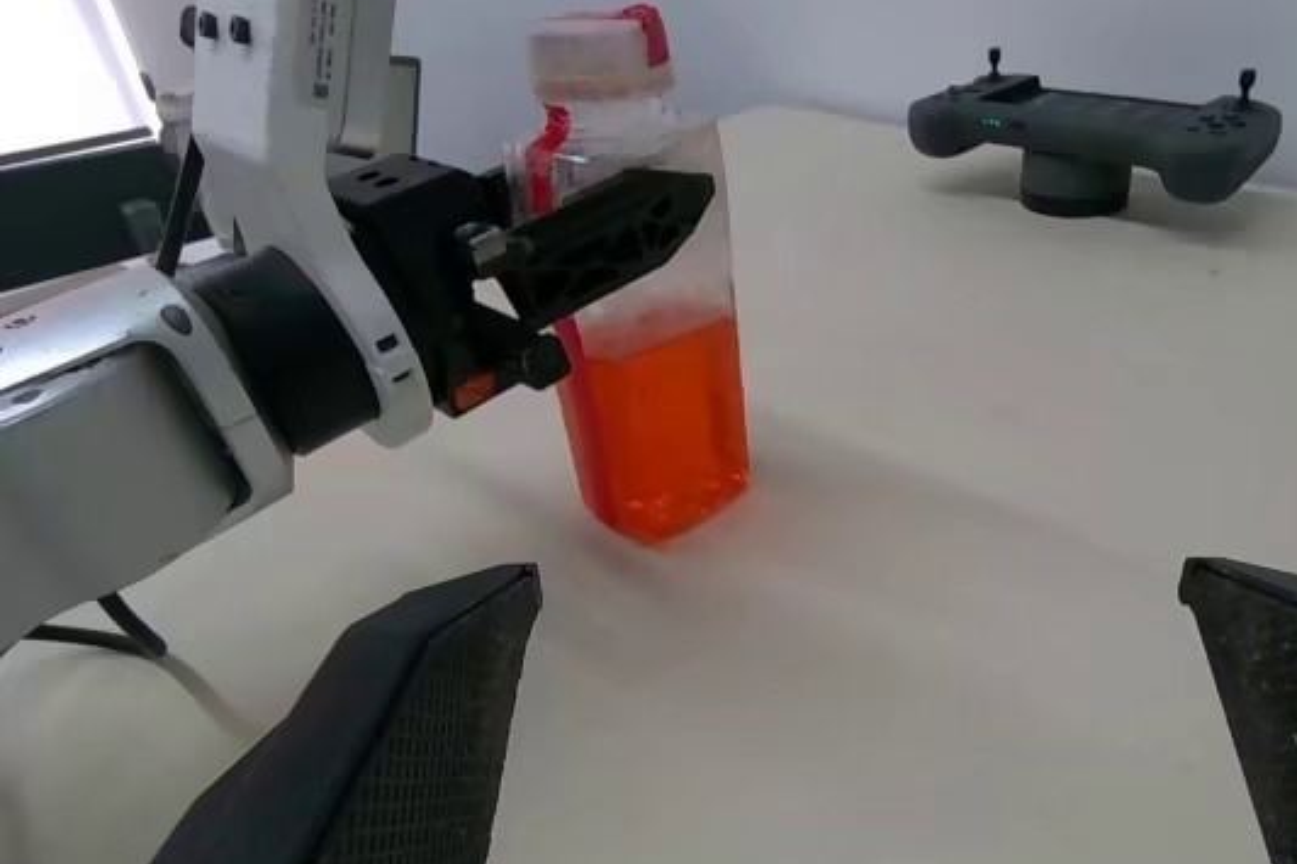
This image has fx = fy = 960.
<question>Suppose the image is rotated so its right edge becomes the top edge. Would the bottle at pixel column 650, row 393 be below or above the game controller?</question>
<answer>below</answer>
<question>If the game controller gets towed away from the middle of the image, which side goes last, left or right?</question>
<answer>left</answer>
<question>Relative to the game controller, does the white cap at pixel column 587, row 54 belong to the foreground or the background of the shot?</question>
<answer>the foreground</answer>
